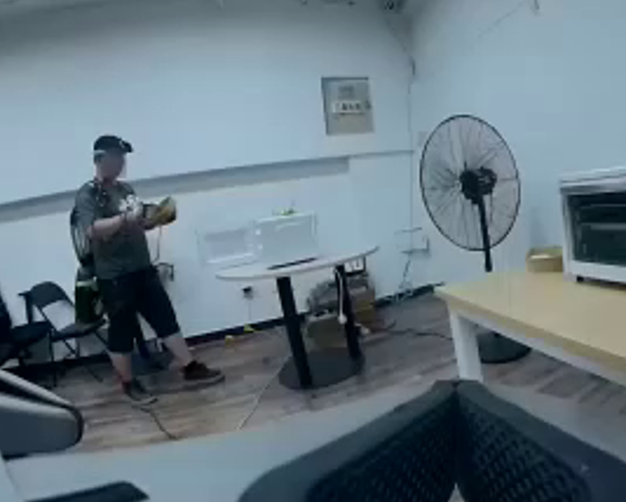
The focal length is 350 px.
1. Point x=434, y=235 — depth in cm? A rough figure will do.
323
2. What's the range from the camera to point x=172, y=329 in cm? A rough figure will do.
257
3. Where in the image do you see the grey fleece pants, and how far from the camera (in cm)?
Not in view.
